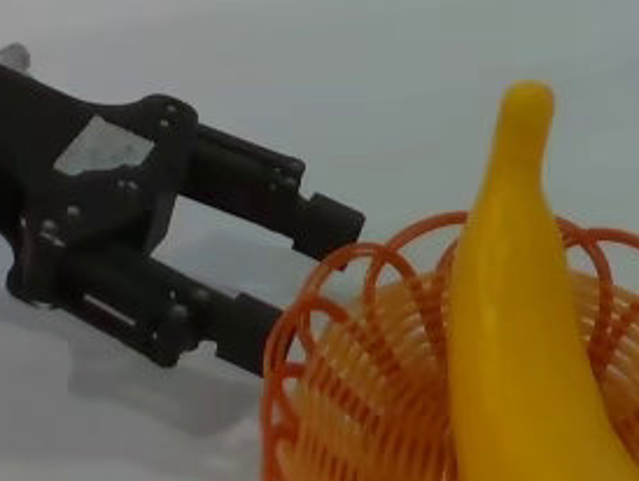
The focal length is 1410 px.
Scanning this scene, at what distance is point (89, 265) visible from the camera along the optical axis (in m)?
0.368

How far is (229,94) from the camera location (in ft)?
1.926

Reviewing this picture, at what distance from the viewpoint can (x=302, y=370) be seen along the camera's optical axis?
0.352 m

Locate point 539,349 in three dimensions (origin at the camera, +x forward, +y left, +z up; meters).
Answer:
(0.325, -0.051, -0.025)

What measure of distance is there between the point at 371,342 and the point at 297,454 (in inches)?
2.21

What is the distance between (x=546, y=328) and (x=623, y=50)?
30.6cm

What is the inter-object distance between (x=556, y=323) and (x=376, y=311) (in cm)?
6.5

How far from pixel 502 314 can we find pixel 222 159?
0.122m

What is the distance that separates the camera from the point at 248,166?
1.385 ft

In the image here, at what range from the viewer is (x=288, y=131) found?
554mm

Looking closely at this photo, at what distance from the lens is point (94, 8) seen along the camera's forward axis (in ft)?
2.225

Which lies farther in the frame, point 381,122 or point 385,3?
point 385,3

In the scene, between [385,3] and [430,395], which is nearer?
[430,395]

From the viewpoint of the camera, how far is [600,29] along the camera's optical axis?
0.629 m

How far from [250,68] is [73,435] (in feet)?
0.813

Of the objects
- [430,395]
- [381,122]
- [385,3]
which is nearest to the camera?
[430,395]

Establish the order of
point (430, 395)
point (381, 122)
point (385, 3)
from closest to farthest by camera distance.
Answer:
1. point (430, 395)
2. point (381, 122)
3. point (385, 3)

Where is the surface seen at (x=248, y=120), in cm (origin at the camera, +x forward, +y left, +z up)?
(56.4, 2.8, 4.8)

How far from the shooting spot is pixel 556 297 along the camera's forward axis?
1.113 feet

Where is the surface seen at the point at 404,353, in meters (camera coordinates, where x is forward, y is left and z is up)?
(0.385, -0.023, -0.031)

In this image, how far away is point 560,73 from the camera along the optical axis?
1.929 feet

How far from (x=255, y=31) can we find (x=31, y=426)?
0.286 meters
